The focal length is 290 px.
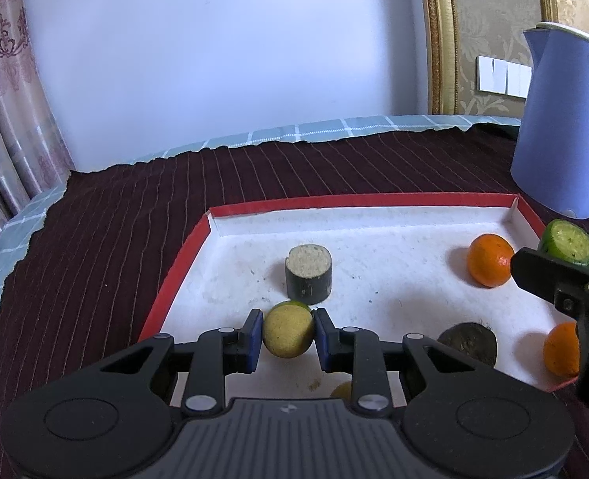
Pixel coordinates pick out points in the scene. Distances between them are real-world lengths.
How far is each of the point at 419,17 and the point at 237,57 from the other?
470 millimetres

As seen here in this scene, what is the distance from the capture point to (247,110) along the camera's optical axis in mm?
750

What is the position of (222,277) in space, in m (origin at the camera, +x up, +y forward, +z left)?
(-0.032, 0.242, 0.060)

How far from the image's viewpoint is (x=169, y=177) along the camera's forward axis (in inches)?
16.69

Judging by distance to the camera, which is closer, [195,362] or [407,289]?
[195,362]

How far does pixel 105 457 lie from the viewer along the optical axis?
3.6cm

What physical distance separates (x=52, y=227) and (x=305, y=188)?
1.415ft

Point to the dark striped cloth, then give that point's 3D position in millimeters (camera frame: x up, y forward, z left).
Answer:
(114, 235), at (6, 323, 228)

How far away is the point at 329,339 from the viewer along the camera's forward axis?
10.4 cm

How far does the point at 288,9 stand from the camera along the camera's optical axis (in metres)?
0.559

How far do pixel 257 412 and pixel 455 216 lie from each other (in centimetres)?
25.8

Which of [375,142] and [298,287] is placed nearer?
[298,287]

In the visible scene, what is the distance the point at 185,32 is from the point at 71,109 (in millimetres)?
509

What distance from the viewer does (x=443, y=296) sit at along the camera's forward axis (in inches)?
7.76

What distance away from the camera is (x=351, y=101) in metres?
0.713

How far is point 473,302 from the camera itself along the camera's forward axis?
187 mm

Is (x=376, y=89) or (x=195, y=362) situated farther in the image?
(x=376, y=89)

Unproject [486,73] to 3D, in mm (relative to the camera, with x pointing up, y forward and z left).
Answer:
(394, 503, -457)
